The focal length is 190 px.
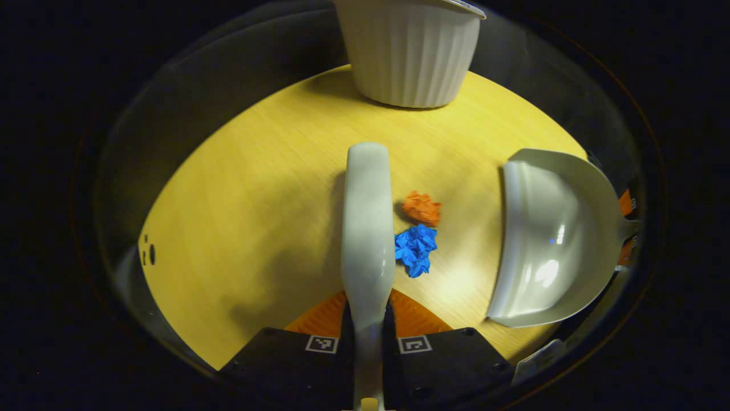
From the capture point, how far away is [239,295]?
5.82 inches

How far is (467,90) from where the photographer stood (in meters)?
0.250

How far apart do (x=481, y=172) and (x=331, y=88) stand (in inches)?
11.65

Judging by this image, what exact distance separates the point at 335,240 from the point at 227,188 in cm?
17.1

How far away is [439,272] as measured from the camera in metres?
0.153

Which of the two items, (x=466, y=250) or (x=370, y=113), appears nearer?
(x=466, y=250)

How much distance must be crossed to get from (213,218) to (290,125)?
184 millimetres

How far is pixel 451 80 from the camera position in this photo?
6.80 inches

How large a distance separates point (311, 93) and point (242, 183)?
221 mm

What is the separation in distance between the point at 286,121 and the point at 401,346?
1.037 feet

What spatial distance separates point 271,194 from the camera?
0.185 metres

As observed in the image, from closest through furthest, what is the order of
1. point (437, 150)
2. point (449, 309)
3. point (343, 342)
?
point (343, 342), point (449, 309), point (437, 150)

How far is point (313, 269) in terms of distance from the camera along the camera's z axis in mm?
159

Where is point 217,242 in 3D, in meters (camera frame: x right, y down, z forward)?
(-0.182, 0.047, 0.168)

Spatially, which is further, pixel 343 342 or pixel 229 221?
pixel 229 221

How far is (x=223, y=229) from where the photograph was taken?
0.173 meters

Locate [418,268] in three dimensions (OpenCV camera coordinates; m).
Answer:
(0.046, 0.057, 0.145)

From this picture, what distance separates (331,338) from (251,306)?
0.458ft

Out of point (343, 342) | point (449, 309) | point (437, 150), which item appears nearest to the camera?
point (343, 342)

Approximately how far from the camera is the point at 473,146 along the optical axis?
19.9 centimetres

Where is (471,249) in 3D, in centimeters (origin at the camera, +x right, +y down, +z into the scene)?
(10.7, 4.5, 15.7)

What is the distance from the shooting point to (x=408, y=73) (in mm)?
167
